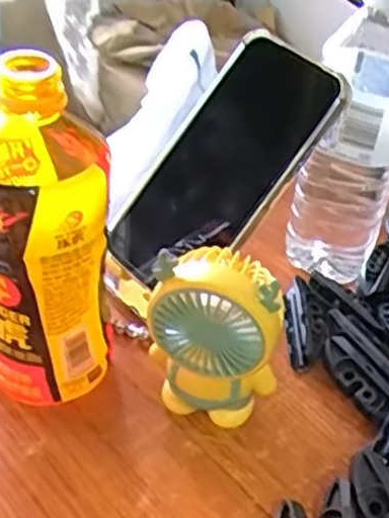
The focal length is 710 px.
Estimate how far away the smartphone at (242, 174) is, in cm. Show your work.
Opposite edges: (303, 55), (140, 283)
True span parallel to the image plane ≈ 17.1 cm
Apparent span = √((303 − 140)² + (283 − 55)²) = 280 px
Depth = focal length × true span ÷ apparent span = 710 × 17.1 ÷ 280 = 43.4 cm
